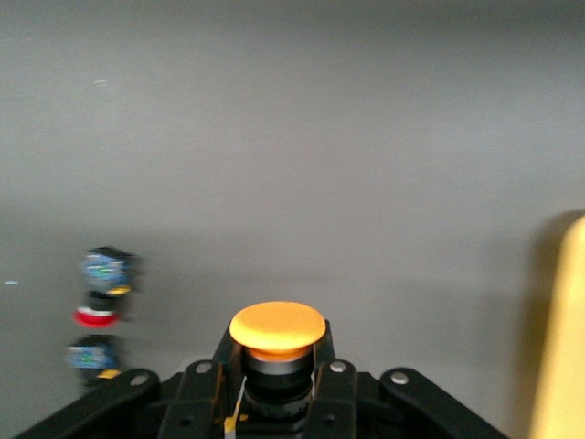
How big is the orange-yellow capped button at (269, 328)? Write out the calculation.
Actual size ~ 3.8 cm
Endpoints: (230, 325), (323, 334)
Size in pixels = sqrt((323 - 230)**2 + (334 - 325)**2) = 93 px
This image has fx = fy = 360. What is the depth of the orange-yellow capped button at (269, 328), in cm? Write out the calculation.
Distance = focal length * actual size / size in pixels = 360 * 3.8 / 93 = 14.7 cm
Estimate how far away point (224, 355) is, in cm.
13.0
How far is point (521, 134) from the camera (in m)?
0.319
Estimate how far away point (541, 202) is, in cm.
32.7
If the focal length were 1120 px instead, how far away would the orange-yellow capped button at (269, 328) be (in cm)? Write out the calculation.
Distance = focal length * actual size / size in pixels = 1120 * 3.8 / 93 = 45.8 cm
